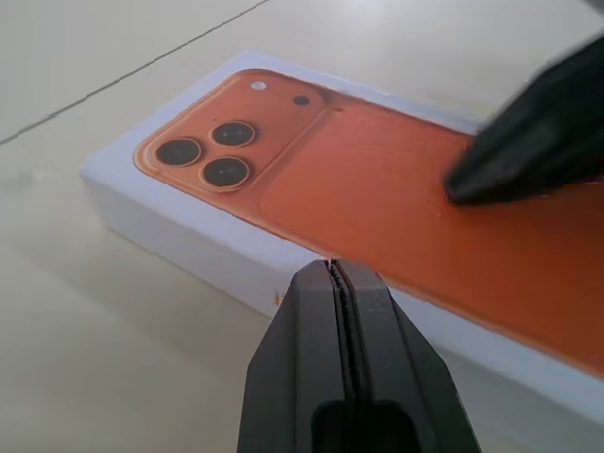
the orange phone seen at (398, 208) range from camera - 0.126 metres
pixel (126, 317) range from camera - 0.126 metres
pixel (211, 247) range from camera - 0.121 metres
pixel (499, 152) range from camera - 0.116 metres
pixel (263, 157) range from camera - 0.137 metres
pixel (240, 69) range from camera - 0.183 metres
pixel (445, 388) distance to camera - 0.062 metres
